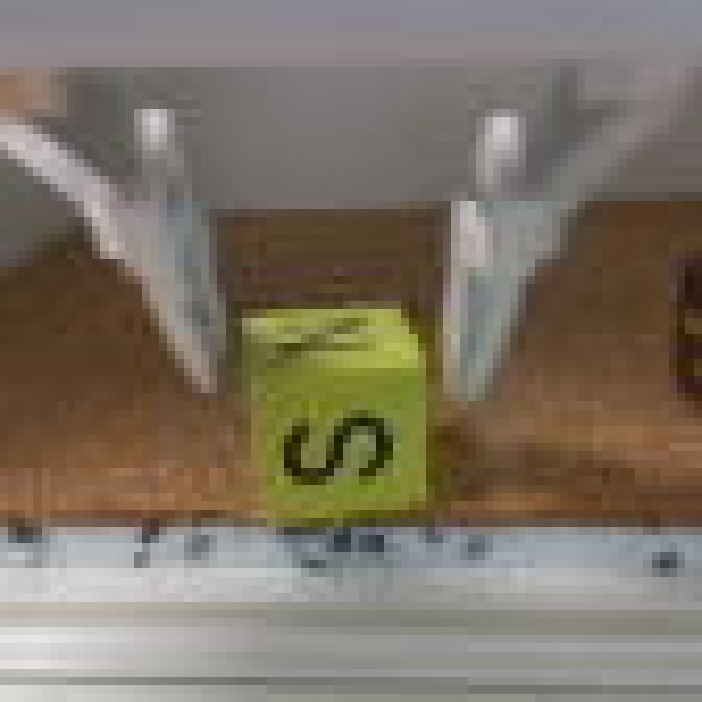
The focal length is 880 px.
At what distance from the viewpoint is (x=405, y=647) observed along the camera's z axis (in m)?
0.161

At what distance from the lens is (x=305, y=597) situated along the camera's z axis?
17.5 centimetres

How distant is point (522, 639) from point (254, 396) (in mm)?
66

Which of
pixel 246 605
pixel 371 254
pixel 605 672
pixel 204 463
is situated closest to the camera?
pixel 605 672

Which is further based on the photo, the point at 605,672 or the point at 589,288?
the point at 589,288

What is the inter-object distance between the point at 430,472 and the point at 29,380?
0.126m

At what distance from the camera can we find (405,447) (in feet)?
0.567

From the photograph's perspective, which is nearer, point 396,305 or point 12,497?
point 12,497

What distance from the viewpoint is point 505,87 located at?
17.08 inches

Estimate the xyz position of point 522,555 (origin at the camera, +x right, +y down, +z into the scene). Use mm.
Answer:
(33, 41, 178)

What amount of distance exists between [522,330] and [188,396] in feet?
0.340

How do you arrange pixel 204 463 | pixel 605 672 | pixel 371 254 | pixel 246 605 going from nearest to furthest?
pixel 605 672 → pixel 246 605 → pixel 204 463 → pixel 371 254

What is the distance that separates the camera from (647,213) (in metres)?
0.406

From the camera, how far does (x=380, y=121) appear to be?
0.442 meters

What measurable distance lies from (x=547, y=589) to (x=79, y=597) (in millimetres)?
94

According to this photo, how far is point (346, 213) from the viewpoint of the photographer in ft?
1.437

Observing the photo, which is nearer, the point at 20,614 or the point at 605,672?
the point at 605,672

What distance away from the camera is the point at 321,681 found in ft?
0.507

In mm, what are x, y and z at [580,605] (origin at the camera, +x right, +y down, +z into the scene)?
(42, 48, 168)

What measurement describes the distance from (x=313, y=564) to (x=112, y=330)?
0.138m

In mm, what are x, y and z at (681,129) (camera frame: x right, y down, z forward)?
(160, -111, 441)

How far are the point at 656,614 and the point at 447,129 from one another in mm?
320

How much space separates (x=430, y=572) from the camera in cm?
18.0
